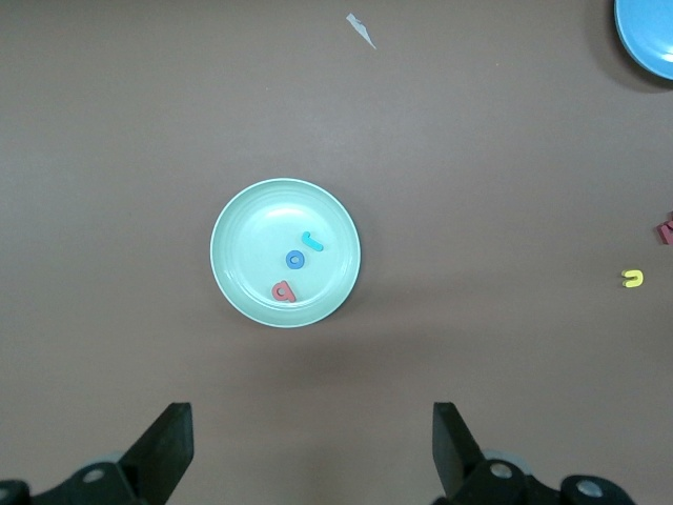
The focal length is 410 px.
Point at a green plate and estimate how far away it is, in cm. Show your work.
Location: (284, 242)
Edge pixels: (232, 199), (337, 305)
Size in pixels = sqrt((337 - 232)^2 + (305 - 199)^2) = 149 px
True size: about 19.6 cm
Depth = focal length * true size / size in pixels = 410 * 19.6 / 149 = 53.9 cm
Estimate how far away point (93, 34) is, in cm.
52.7
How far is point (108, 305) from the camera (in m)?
0.573
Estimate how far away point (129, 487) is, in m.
0.101
